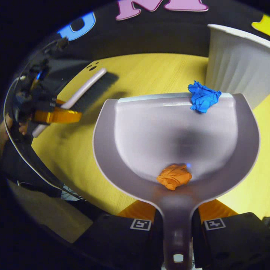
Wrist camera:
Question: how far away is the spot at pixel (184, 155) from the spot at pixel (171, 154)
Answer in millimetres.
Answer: Approximately 16 millimetres.

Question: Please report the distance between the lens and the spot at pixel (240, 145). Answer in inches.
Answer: I'd say 4.1 inches.

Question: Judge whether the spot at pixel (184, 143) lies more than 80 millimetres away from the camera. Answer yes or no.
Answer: yes

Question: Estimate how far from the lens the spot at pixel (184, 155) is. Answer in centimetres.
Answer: 13.9 centimetres, roughly.

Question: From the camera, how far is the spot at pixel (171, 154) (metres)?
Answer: 0.145 metres from the camera.

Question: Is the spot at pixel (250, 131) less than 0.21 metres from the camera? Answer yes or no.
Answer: yes

